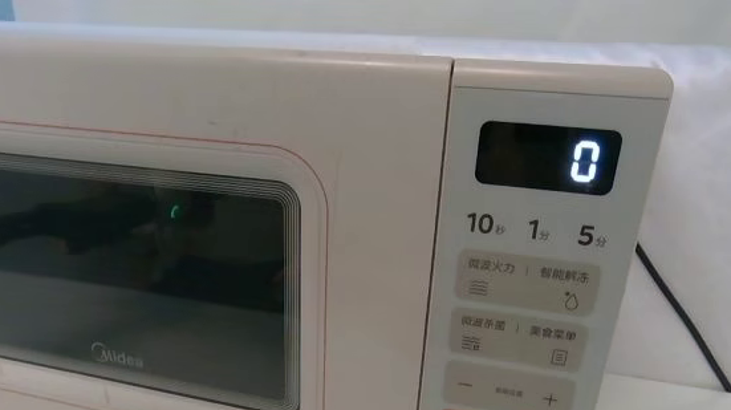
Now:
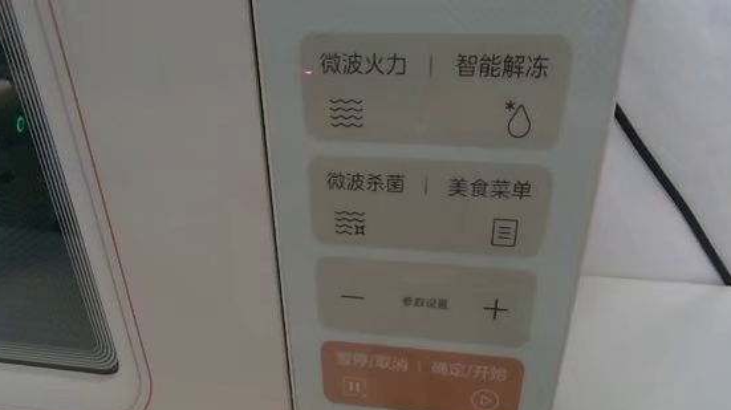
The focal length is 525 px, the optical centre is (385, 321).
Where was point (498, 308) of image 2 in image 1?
[551, 399]
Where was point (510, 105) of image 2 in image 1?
[567, 293]
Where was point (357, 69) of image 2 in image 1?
[487, 267]
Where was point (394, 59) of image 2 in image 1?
[508, 265]
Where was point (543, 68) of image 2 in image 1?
[586, 278]
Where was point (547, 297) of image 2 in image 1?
[581, 395]
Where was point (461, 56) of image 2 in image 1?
[543, 268]
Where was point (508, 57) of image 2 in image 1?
[568, 271]
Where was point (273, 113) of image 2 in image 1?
[438, 283]
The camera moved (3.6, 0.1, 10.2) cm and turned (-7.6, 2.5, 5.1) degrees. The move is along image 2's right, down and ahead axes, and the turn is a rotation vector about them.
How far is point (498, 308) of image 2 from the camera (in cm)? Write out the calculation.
Same point in image 1: (551, 399)
Lens distortion: small
Corrected for the turn = (551, 399) rotated by (7.6, -2.5, -5.1) degrees = (528, 315)
Shift in x = 528 - 498 = 30 px
Pixels from centre = 528 - 385 = 143 px
Depth = (focal length × move right - pixels from centre × move ahead) / shift = (525 × 3.6 - 143 × 10.2) / 30 = (1890 - 1458.6) / 30 = 431.4 / 30 = 14.4 cm
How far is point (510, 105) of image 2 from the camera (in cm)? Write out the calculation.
Same point in image 1: (567, 293)
Lens distortion: small
Corrected for the turn = (567, 293) rotated by (7.6, -2.5, -5.1) degrees = (538, 208)
Shift in y = 208 - 105 = 103 px
Pixels from centre = 208 - 321 = -113 px
Depth = (focal length × move down - pixels from centre × move ahead) / shift = (525 × 0.1 - (-113) × 10.2) / 103 = (52.5 - (-1152.6)) / 103 = 1205.1 / 103 = 11.7 cm
